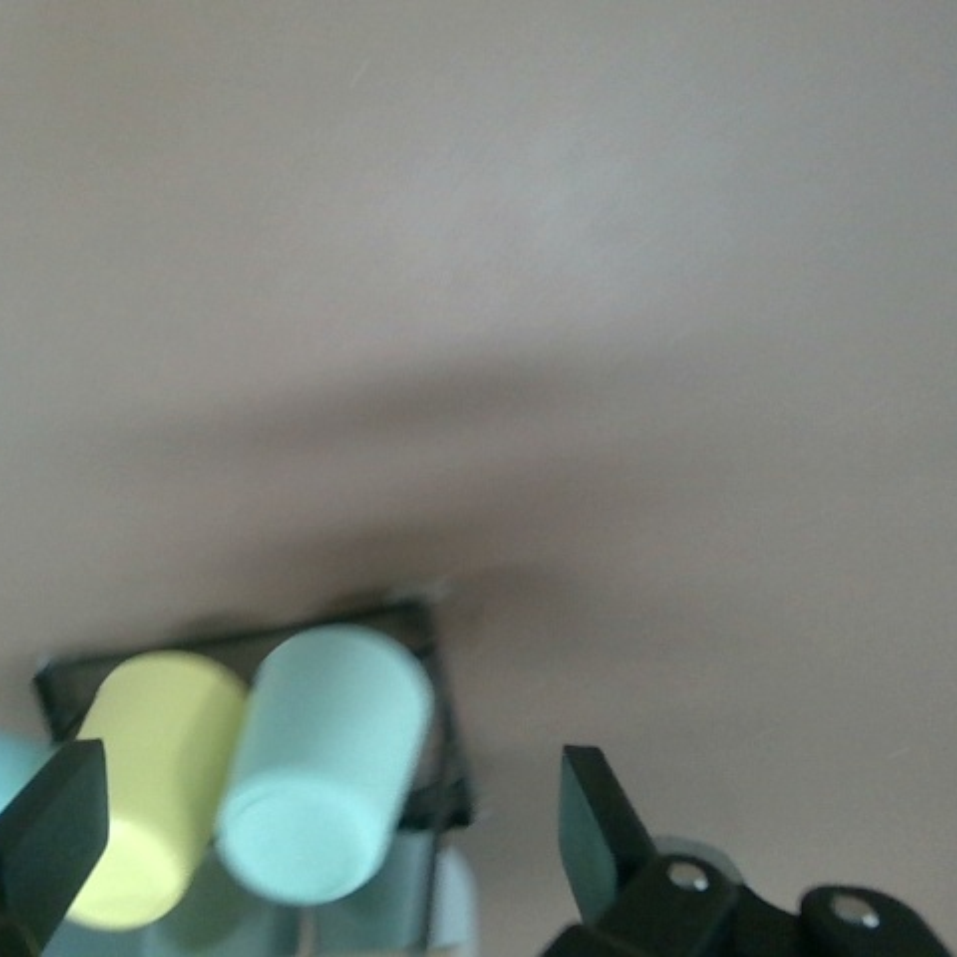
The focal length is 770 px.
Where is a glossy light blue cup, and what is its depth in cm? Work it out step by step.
Pixel: (339, 702)
Opposite edges: (281, 902), (365, 628)
Apparent size = sqrt((365 - 281)^2 + (902 - 628)^2) = 287 px
Physical size: about 10.5 cm
Distance = focal length * physical size / apparent size = 770 * 10.5 / 287 = 28.2 cm
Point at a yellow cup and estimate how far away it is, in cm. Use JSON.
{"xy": [168, 712], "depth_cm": 30.3}
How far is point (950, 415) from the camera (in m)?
0.36
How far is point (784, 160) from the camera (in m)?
0.34
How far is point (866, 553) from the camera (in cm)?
37.7
